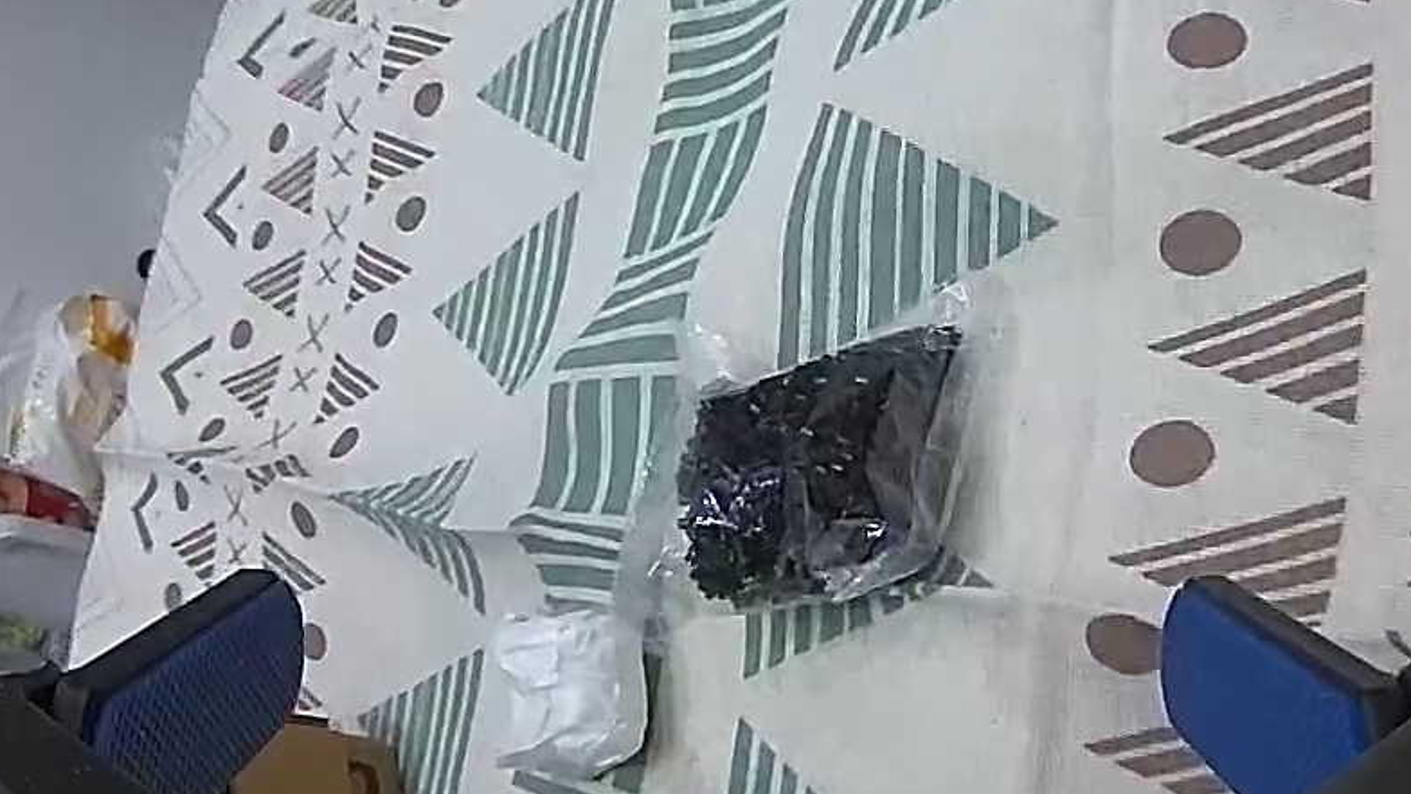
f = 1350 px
How wide should I open the fingers to get around the black bag seen at x=823, y=458? Tell me briefly.
=> The real-world width of the black bag seen at x=823, y=458 is close to 0.060 m.
